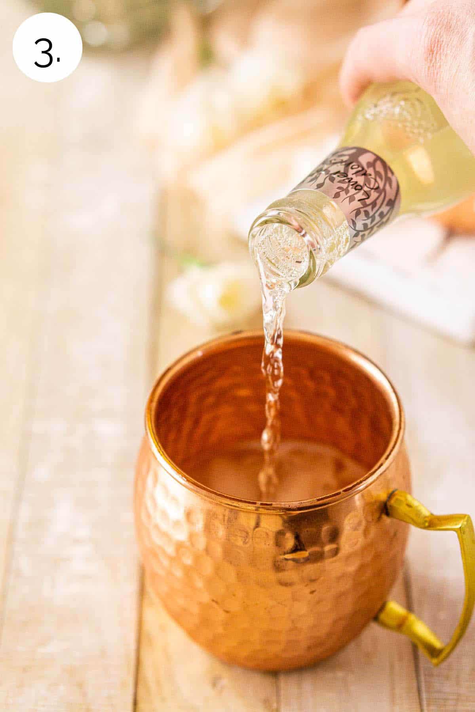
Depth reading at the bottle neck?
13.9 inches
Which lies at a shorter distance from the camera: point (38, 306) or the pouring liquid stream?
the pouring liquid stream
Has the liquid in mug at pixel (290, 471) got more than 33 inches of space between it and the camera? Reply YES or NO.
NO
